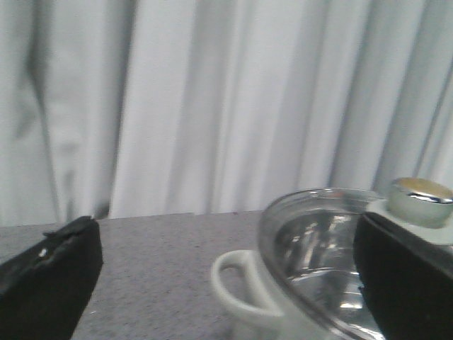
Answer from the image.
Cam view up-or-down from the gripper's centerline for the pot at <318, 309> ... Down
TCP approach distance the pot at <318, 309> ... 6.7cm
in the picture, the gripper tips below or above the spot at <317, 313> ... Above
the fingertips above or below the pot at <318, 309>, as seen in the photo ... Above
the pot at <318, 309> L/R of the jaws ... Right
